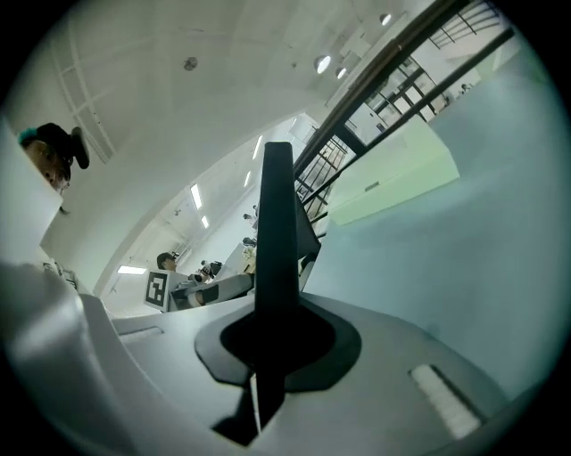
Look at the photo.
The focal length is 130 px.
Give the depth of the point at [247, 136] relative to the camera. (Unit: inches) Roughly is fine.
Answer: Close to 96 in.
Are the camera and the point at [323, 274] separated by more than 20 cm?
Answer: yes
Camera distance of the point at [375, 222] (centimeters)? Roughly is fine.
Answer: 26 cm or so.
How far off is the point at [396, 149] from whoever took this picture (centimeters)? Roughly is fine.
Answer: Estimated at 23 cm.
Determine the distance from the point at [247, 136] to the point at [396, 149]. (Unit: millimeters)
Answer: Around 2919 mm, point to point.
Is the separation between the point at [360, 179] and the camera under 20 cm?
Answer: no
